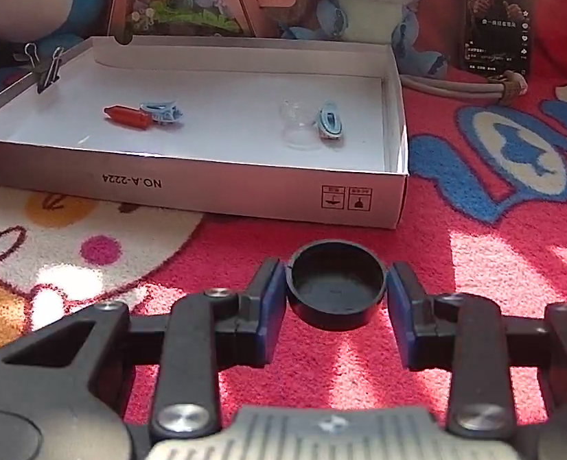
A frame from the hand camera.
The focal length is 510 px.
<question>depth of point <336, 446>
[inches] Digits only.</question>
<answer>2.2</answer>
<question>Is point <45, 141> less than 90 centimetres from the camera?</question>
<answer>Yes.</answer>
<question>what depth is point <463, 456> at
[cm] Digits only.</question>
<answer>5.2</answer>
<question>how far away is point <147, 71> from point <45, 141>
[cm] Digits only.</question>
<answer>15.3</answer>
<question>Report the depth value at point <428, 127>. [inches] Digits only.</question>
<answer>14.6</answer>
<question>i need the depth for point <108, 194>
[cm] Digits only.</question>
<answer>29.2</answer>
